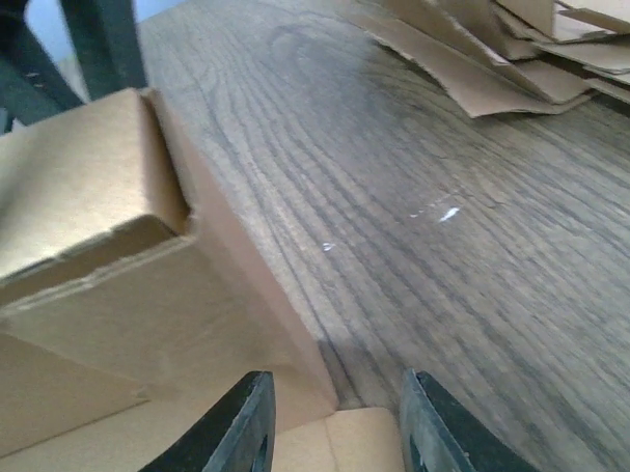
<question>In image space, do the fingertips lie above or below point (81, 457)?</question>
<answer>above</answer>
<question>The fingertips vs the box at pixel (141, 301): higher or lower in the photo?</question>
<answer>lower</answer>
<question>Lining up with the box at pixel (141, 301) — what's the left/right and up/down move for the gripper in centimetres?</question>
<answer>3.2 left, 3.6 up</answer>
